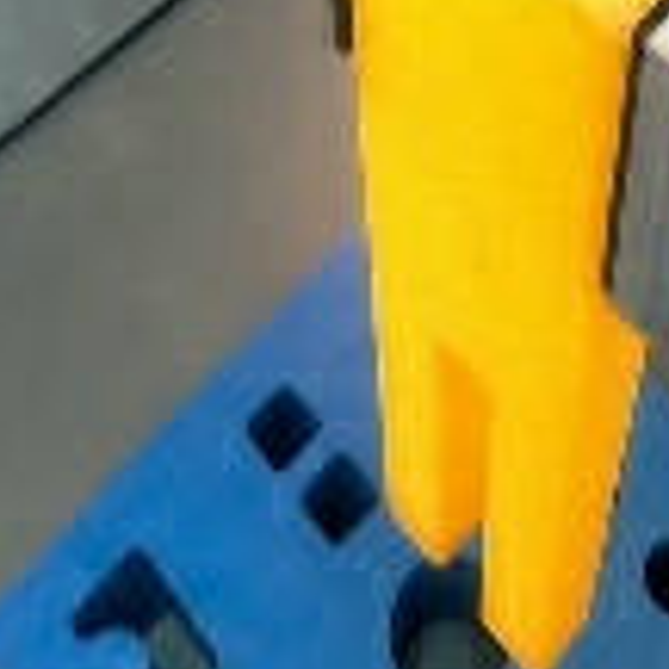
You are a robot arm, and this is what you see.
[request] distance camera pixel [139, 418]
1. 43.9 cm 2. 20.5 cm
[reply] 1
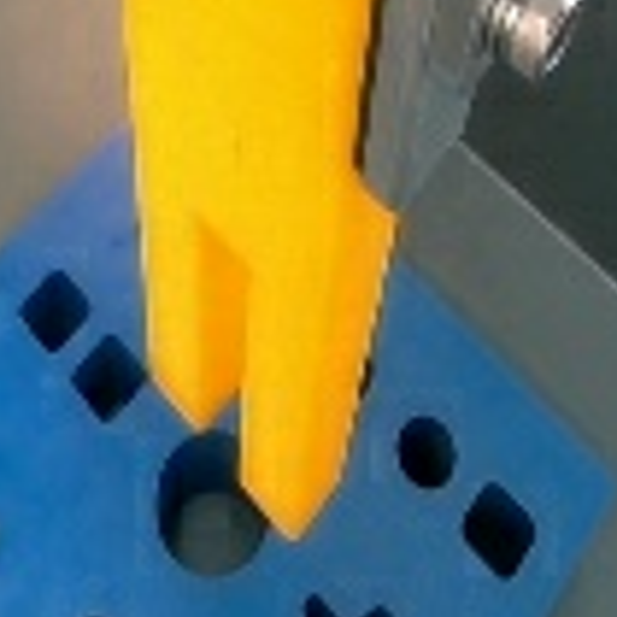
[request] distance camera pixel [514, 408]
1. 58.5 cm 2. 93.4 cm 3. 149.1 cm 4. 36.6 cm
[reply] 4
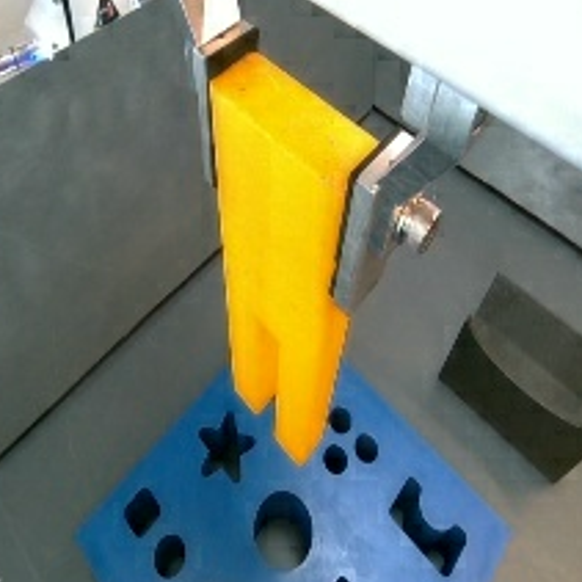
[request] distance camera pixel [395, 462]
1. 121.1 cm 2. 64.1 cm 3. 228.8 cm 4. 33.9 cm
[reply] 4
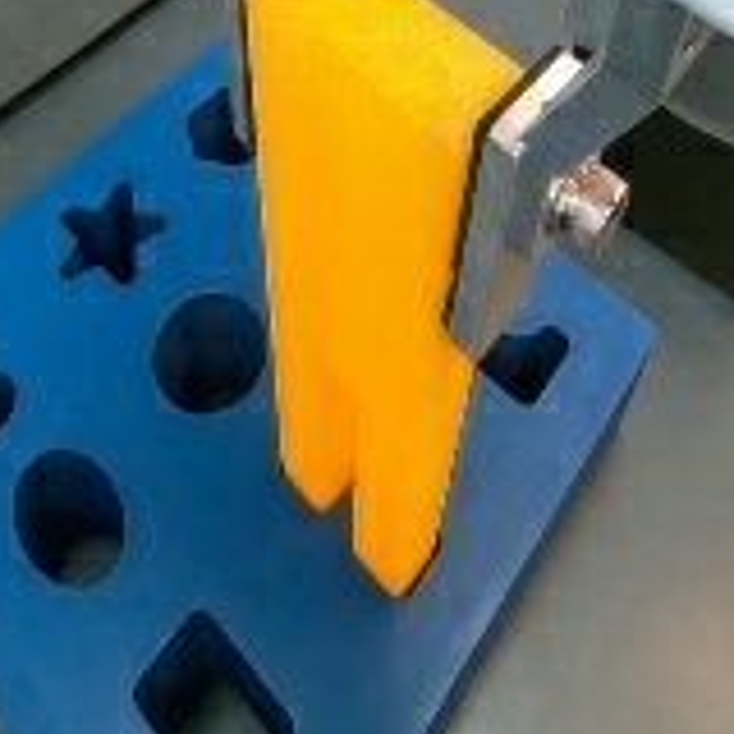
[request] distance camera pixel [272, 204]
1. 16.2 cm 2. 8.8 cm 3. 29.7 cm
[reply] 1
